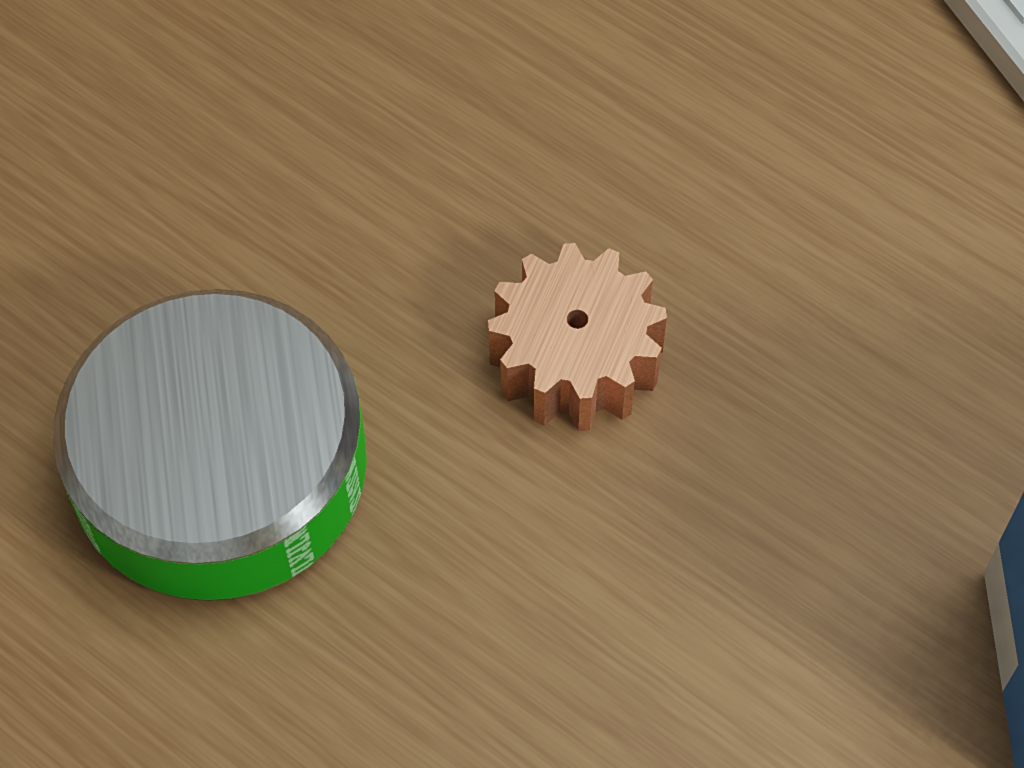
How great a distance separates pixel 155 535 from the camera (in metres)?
0.56

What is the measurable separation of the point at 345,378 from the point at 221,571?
6.4 cm

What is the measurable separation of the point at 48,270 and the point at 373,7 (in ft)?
0.46

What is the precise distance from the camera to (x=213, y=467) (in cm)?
57.2

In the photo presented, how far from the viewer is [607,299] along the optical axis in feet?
2.01

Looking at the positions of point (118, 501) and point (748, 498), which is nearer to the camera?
point (118, 501)

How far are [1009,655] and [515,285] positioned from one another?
6.86 inches

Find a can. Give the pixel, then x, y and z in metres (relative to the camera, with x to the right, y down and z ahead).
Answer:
(211, 444), at (-0.082, 0.017, 0.575)

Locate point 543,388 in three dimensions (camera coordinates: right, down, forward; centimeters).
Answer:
(0.9, 0.1, 59.9)

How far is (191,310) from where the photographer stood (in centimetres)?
59.5

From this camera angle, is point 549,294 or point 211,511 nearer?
point 211,511

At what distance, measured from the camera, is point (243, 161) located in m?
0.66

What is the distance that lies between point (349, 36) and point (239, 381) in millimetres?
151

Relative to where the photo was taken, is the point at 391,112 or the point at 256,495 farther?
the point at 391,112

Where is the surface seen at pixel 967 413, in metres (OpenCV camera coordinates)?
(0.134, 0.009, 0.618)

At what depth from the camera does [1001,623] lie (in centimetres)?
57.5

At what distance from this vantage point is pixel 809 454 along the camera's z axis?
24.09 inches

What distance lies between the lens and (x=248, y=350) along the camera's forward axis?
58.9 cm
